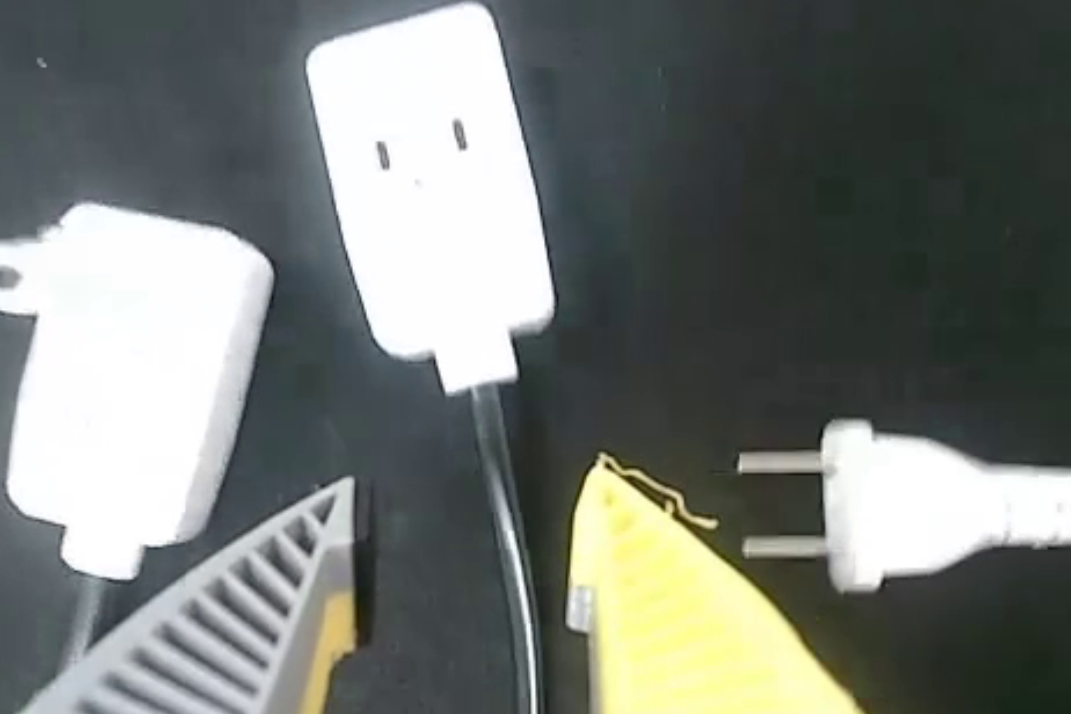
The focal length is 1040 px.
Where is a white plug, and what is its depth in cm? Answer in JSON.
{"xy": [912, 504], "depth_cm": 16.7}
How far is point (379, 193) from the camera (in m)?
0.163
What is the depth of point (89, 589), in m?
0.175
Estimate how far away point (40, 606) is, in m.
0.174
